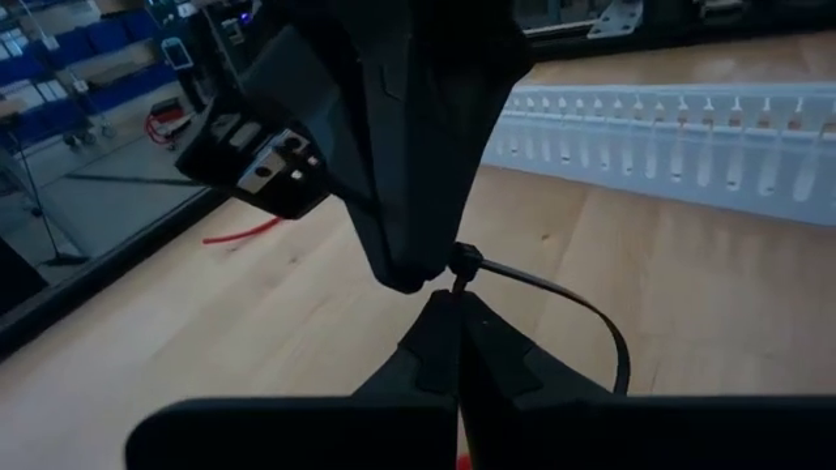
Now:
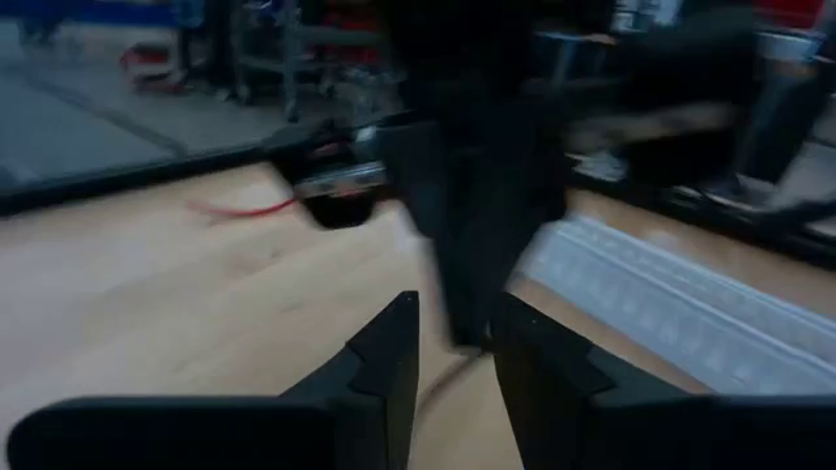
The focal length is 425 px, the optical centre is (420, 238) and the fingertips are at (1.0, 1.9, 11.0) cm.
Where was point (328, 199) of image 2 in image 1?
[280, 186]
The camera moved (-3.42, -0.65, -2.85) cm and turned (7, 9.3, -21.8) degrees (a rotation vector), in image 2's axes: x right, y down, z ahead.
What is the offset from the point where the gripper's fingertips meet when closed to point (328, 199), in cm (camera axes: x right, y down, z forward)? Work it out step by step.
Match in image 1: (280, 186)
Lens distortion: small
With the camera's turn undone = (280, 186) rotated by (-7, -9.3, 21.8) degrees = (225, 171)
Parallax in x = 225 - 328 = -103 px
Pixels from centre = 225 - 420 = -195 px
Depth = (focal length * move right - pixels from centre * move ahead) / parallax = (425 * (-3.42) - (-195) * (-2.85)) / (-103) = (-1453.5 - 555.75) / (-103) = -2009.25 / (-103) = 19.5 cm
Right of the camera = (x - centre x) * depth / focal length = (328 - 420) * 19.5 / 425 = -4.2 cm
Down from the camera = (y - centre y) * depth / focal length = (199 - 238) * 19.5 / 425 = -1.8 cm
Offset = (right, down, depth) - fingertips = (-4.2, -1.8, 19.5) - (1.0, 1.9, 11.0) = (-5.2, -3.7, 8.5) cm
Is that point where the fingertips would close? no
